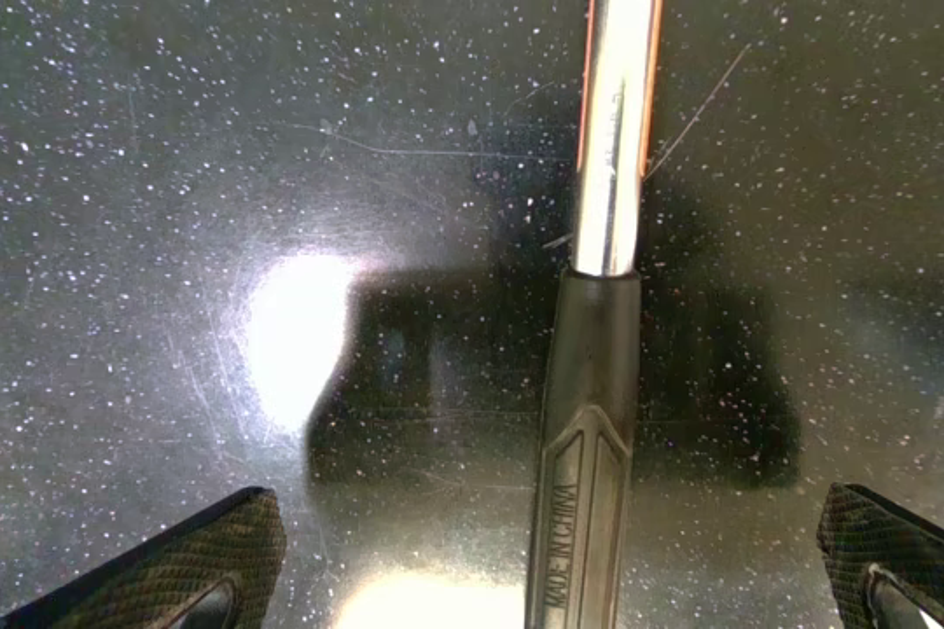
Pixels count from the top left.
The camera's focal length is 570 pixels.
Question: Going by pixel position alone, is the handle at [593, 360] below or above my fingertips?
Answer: Above.

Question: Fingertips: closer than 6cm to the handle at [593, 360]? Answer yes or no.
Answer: Yes.

